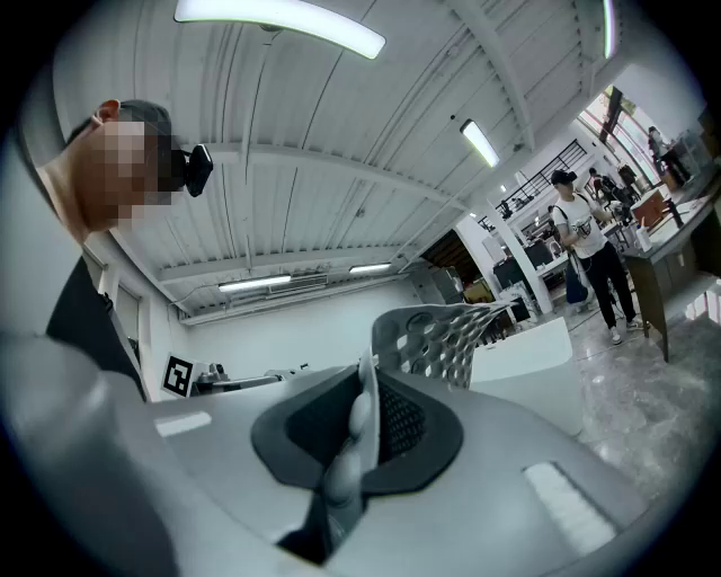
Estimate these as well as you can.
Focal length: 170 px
Input: Which is farther away in this picture, the point at (506, 294) or the point at (320, 210)?
Output: the point at (506, 294)
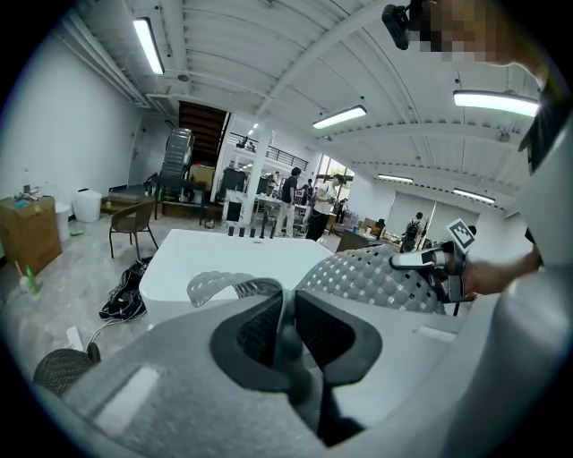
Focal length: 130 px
Input: Which is farther away in this picture, the point at (319, 199) or the point at (397, 195)?
Output: the point at (397, 195)
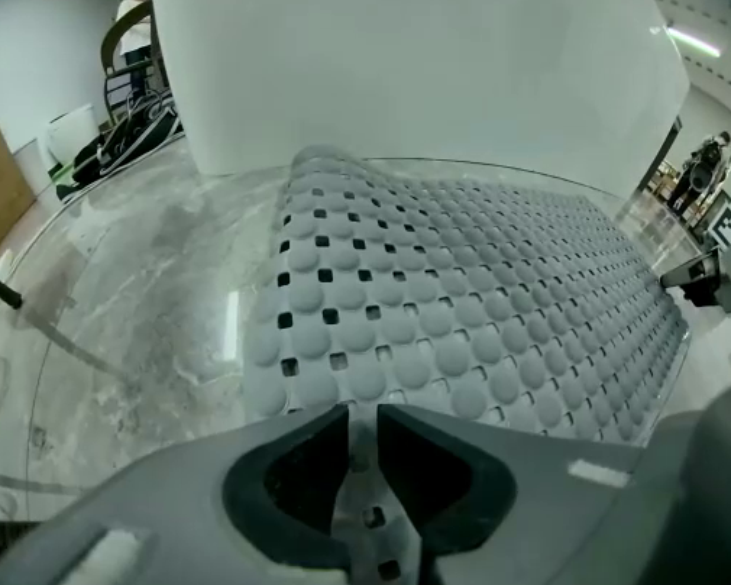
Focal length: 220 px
Input: Which is farther away in this picture, the point at (432, 136) or the point at (285, 132)?
Output: the point at (432, 136)
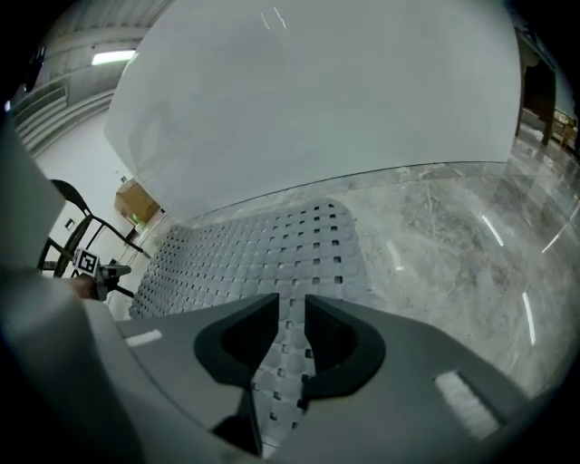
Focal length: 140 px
Input: Which is farther away in this picture, the point at (295, 280) or the mat near (272, 249)?
Output: the mat near (272, 249)
